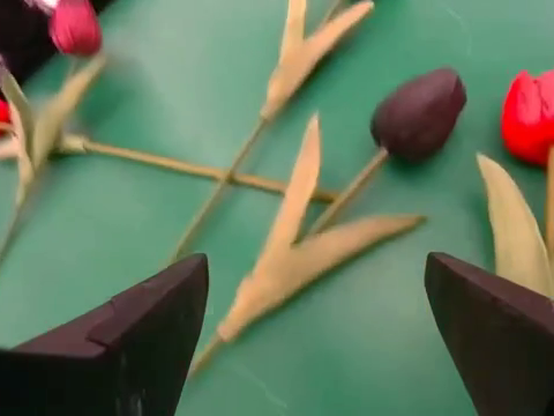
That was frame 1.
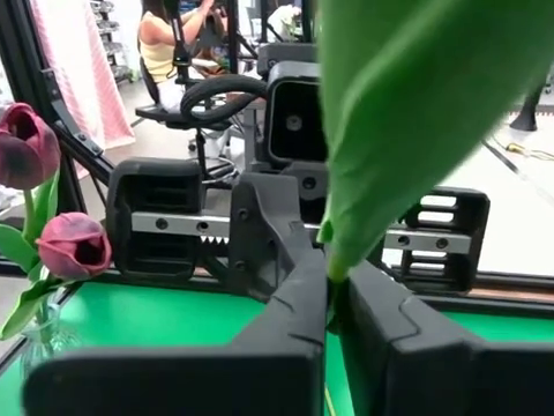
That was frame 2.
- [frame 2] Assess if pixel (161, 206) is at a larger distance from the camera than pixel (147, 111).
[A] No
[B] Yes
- A
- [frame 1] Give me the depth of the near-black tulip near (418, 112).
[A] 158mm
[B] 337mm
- A
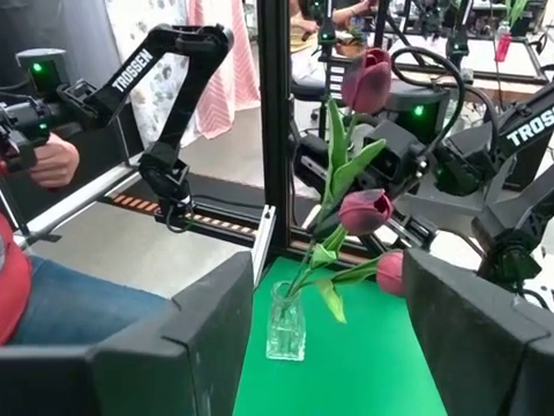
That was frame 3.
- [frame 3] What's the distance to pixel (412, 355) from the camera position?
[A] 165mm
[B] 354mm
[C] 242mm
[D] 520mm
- D
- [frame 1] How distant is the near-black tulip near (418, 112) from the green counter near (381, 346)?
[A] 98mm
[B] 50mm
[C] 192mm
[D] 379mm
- A
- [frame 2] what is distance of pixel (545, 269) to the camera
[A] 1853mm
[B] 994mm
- A
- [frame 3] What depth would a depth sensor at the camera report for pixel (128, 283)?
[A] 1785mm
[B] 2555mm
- A
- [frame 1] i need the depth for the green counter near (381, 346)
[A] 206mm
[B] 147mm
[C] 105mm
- B
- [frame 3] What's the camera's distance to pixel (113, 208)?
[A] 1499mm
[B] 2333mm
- B
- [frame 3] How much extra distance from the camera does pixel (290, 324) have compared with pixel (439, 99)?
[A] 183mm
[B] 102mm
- B
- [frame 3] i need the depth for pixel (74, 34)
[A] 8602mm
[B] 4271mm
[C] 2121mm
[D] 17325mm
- C
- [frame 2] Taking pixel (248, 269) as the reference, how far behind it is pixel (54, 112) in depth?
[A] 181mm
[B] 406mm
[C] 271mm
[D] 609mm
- C
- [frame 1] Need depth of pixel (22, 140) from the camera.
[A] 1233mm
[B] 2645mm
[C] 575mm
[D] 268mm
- D
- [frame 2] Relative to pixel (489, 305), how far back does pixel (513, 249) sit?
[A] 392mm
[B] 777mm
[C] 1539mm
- C
